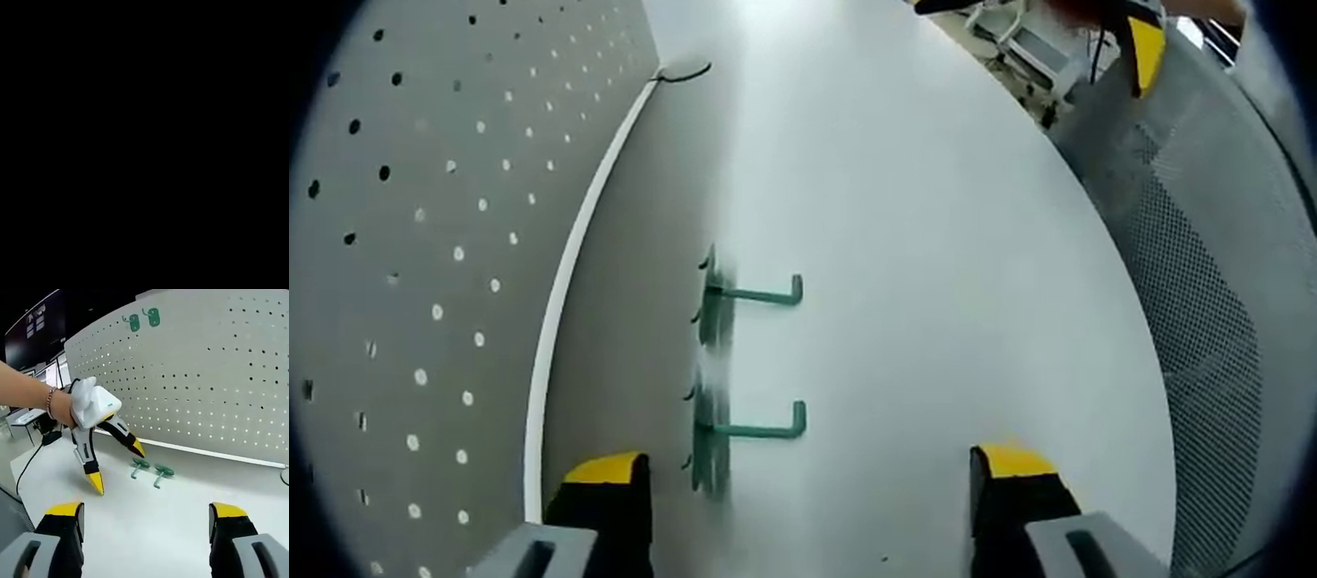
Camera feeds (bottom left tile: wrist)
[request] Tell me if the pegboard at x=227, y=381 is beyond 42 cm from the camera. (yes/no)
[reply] no
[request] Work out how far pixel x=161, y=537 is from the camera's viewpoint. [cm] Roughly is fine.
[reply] 17 cm
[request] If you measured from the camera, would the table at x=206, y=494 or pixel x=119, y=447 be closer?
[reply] the table at x=206, y=494
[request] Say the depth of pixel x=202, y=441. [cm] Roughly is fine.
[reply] 32 cm
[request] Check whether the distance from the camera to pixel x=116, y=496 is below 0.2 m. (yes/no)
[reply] no
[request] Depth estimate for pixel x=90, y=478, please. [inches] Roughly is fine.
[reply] 10 in
